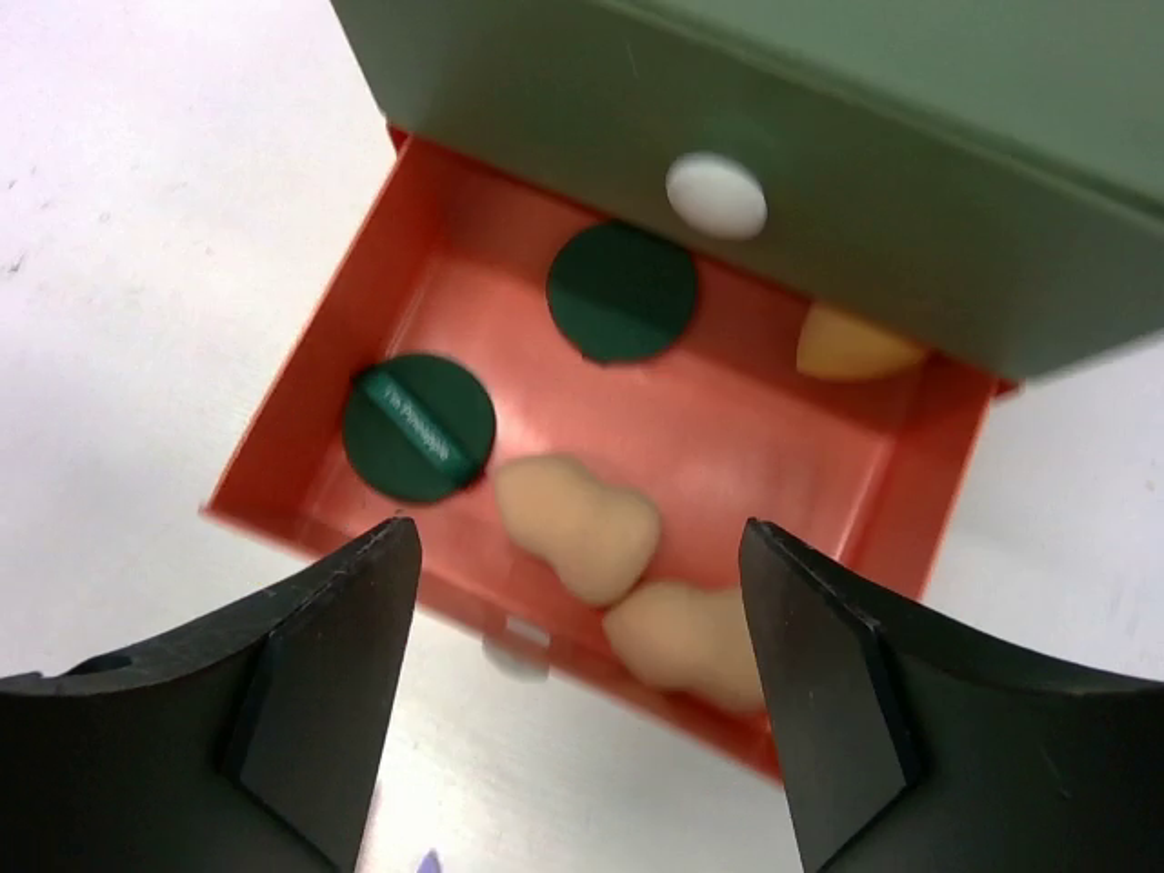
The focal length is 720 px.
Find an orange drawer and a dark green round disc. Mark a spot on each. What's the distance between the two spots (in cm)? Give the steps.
Orange drawer: at (713, 426), depth ≈ 25.2 cm
Dark green round disc: at (419, 417), depth ≈ 23.9 cm
Gap in the image plane ≈ 10.1 cm
Depth gap = 25.2 - 23.9 = 1.3 cm
Straight-line distance = √(gap in the image plane² + depth gap²) = √(10.1² + 1.3²) = 10.2 cm
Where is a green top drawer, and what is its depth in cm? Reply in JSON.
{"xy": [955, 155], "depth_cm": 12.2}
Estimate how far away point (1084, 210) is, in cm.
12.0
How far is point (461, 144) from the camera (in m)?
0.19
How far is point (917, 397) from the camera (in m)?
0.24
